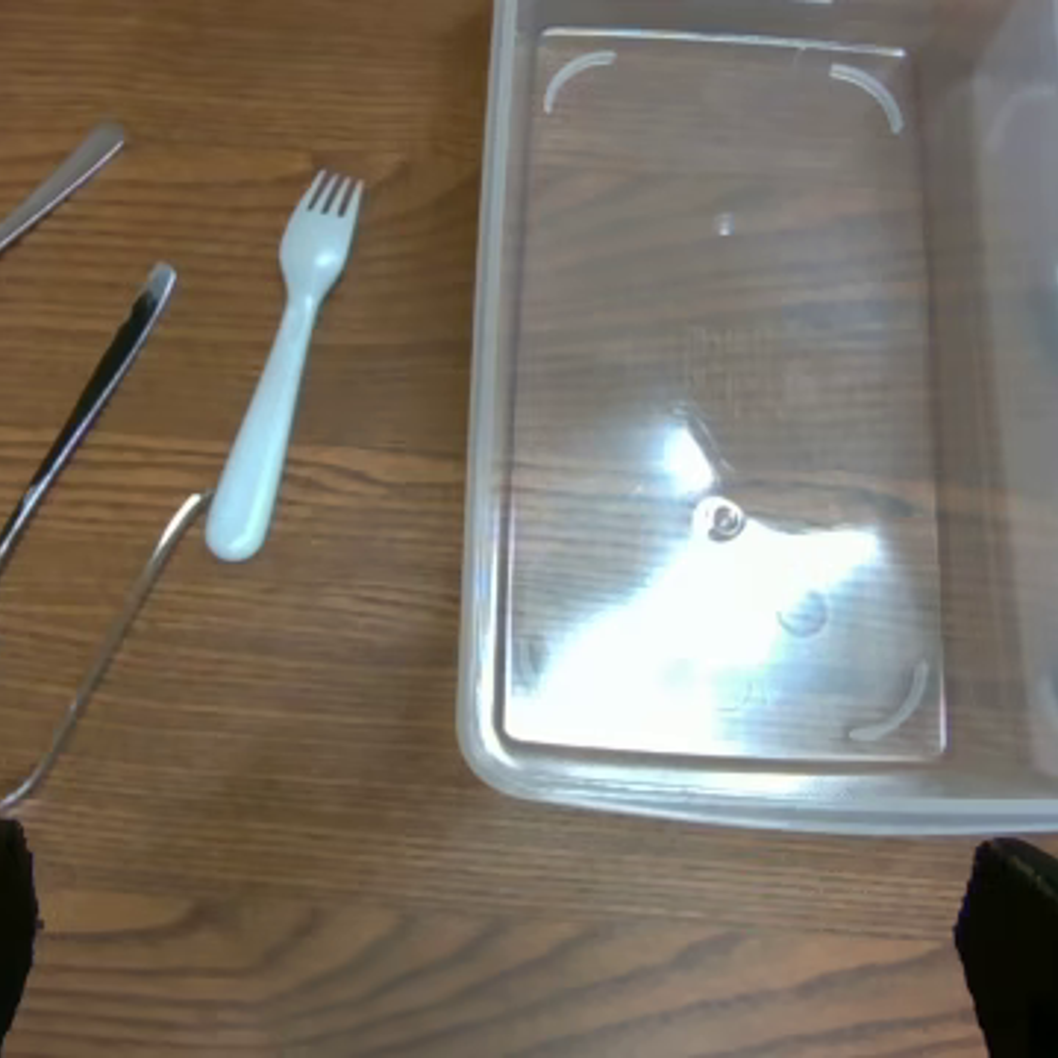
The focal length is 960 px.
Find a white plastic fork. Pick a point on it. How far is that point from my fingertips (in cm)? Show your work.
Where the fingertips would meet: at (494, 870), depth ≈ 9.5 cm
White plastic fork: at (312, 251), depth ≈ 36.7 cm
Forward = object depth - fingertip depth = 36.7 - 9.5 = 27.2 cm
Right of the fingertips ≈ -7.3 cm
Down from the fingertips ≈ -14.2 cm
Total distance = √(forward² + right² + down²) = √(27.2² + (-7.3)² + (-14.2)²) = 31.5 cm
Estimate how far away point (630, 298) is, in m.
0.372
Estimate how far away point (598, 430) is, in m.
0.360
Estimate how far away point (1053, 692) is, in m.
0.342
